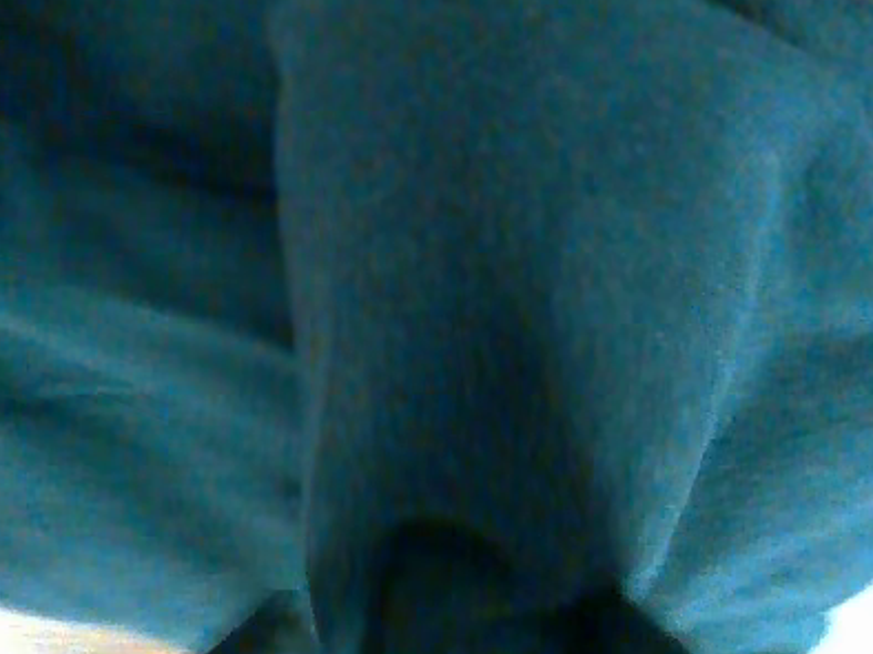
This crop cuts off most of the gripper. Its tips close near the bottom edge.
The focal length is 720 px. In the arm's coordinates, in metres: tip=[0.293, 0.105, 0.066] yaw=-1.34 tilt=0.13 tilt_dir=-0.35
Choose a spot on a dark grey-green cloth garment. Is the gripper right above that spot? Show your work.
Dark grey-green cloth garment: at (464, 298)
Going straight down, the gripper lands at: (424, 422)
Gap right in the picture ~ 0.004 m
Gap up in the picture ~ 0.039 m
Picture right, in the arm's axes = (cos(yaw), sin(yaw)) = (cos(-1.34), sin(-1.34)) = (0.229, -0.973)
Picture up, in the arm's axes = (-sin(yaw), cos(yaw)) = (0.973, 0.229)
Move = gap right * picture right + gap up * picture up = 0.004 * (0.229, -0.973) + 0.039 * (0.973, 0.229) = (0.039, 0.005) m
Goal = tip + move = (0.293, 0.105) + (0.039, 0.005) = (0.332, 0.110) m
Distance to move = sqrt(0.039**2 + 0.005**2) = 0.039 m
Lined up (within 0.02 m)? 0.039 >= 0.02, so no
